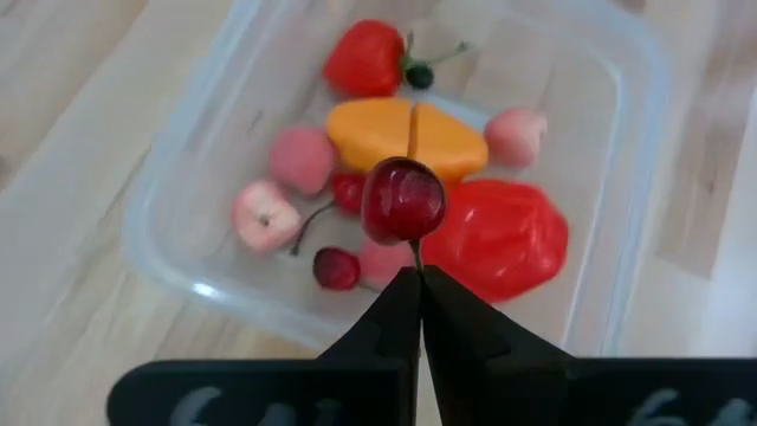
The dark red cherry at (403, 202) is roughly 2.1 centimeters across.
The distance between the lens and the strawberry at (363, 59) is 18.1 centimeters.
From the lens, the dark red cherry at (403, 202) is about 9.4 centimeters away.
